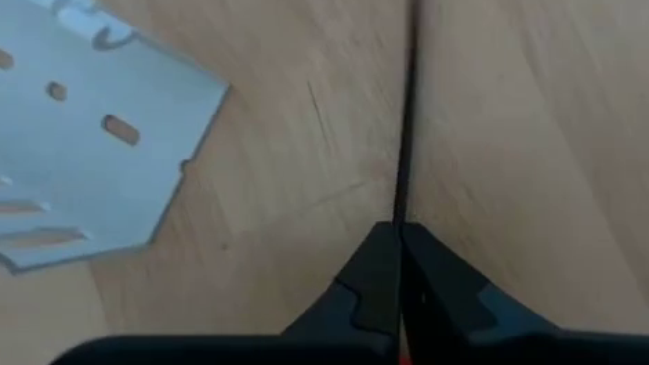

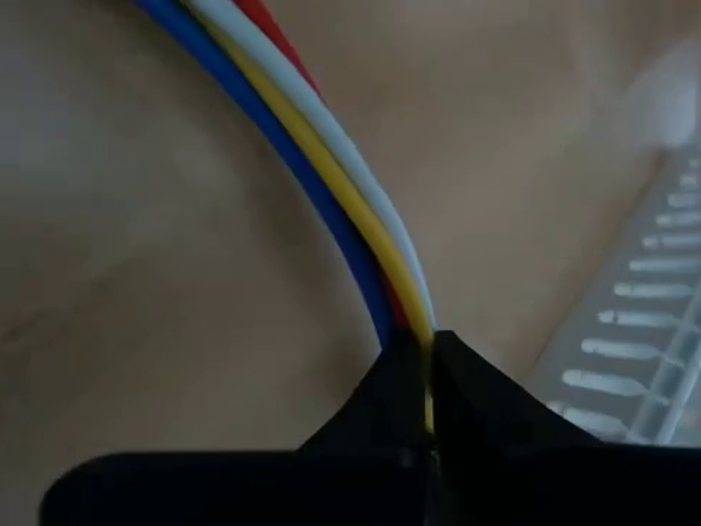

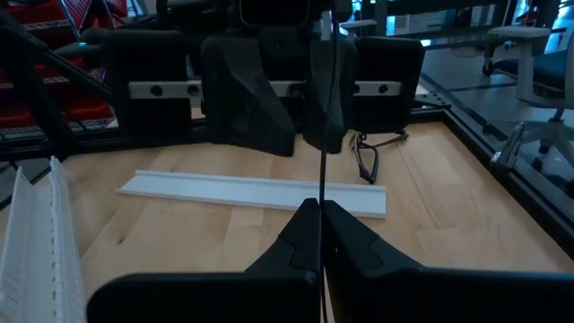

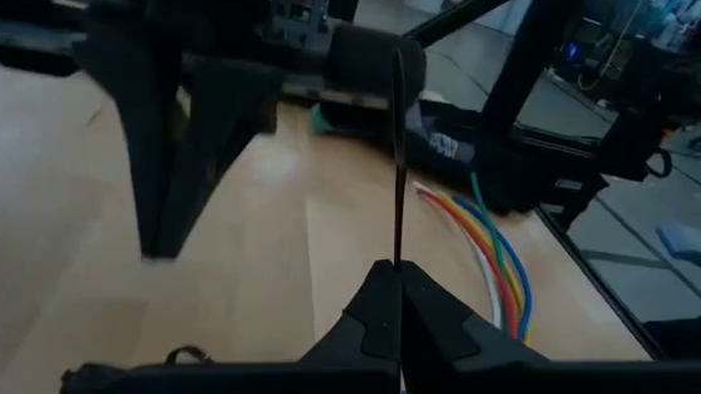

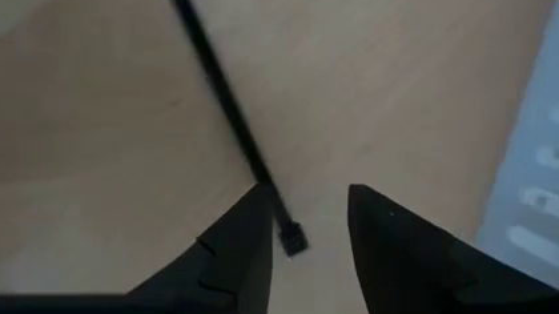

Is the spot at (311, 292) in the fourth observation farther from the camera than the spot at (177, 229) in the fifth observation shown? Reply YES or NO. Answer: YES
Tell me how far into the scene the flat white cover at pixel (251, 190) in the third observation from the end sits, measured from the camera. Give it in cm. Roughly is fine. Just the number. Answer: 41
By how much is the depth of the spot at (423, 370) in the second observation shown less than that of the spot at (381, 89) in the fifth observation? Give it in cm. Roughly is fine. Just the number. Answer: 5
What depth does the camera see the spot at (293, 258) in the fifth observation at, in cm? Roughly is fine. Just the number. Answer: 14
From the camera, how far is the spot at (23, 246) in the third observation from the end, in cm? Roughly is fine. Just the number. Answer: 33
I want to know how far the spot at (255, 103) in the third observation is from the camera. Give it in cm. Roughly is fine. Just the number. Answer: 14
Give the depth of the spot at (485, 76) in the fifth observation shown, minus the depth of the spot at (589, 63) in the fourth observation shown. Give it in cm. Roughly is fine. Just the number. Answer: -416
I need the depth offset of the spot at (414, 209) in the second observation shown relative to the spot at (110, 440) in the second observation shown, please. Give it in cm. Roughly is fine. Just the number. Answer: 4
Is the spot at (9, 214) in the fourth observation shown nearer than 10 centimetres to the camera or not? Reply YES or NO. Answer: NO
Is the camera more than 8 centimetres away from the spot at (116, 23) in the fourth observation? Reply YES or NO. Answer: YES
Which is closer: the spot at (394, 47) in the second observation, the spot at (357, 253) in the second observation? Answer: spot at (357, 253) in the second observation
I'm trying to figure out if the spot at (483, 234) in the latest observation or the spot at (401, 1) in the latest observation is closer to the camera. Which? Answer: spot at (401, 1) in the latest observation
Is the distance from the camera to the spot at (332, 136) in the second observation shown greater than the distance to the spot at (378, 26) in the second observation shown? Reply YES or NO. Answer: NO
